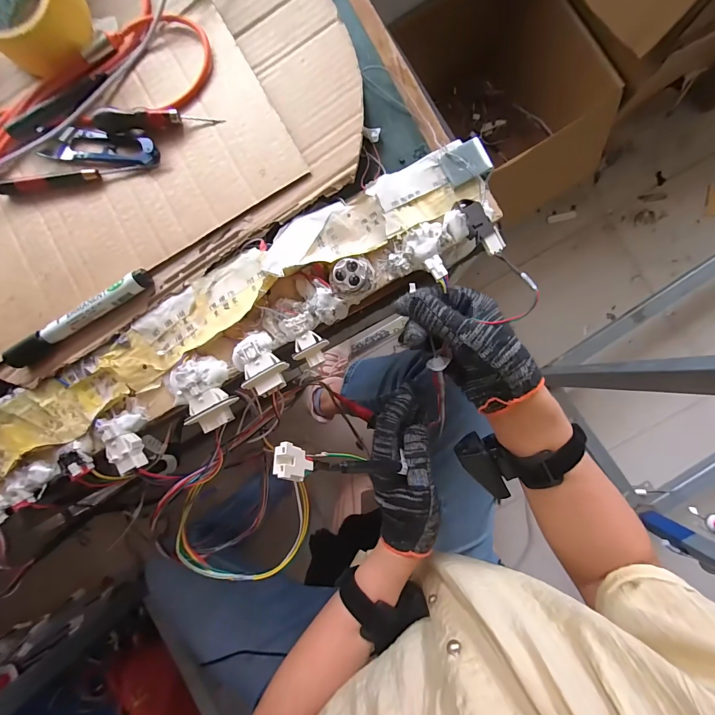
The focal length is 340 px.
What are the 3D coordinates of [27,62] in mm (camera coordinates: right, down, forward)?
(-296, -265, 313)

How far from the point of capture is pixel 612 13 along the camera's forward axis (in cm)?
67.4

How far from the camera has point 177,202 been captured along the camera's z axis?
1.020 ft

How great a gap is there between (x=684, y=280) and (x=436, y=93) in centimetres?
88.0

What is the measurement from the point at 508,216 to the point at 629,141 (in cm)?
39.3

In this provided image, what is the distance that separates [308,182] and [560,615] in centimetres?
40.5

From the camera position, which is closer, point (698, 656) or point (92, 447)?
point (698, 656)

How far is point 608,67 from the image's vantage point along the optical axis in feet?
2.514

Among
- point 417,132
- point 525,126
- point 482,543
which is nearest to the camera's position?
point 417,132

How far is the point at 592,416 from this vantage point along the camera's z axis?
0.980 metres

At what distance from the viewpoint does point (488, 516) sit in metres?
0.466

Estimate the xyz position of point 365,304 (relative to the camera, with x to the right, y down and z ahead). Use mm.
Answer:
(8, -50, 321)

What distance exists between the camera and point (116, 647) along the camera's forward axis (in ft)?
3.195

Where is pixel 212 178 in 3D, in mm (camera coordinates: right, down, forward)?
(-130, -160, 310)

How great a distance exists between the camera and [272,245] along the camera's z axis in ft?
0.973

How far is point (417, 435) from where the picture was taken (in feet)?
1.071

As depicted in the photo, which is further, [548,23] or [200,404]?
[548,23]

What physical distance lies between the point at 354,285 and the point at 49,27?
0.338 m

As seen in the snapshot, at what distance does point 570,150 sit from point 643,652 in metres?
1.077

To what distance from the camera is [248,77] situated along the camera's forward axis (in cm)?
31.6

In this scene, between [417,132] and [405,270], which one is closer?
[405,270]

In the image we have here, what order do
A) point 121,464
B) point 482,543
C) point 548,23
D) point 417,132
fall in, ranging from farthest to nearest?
point 548,23 > point 482,543 > point 417,132 > point 121,464

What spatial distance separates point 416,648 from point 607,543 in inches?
7.44
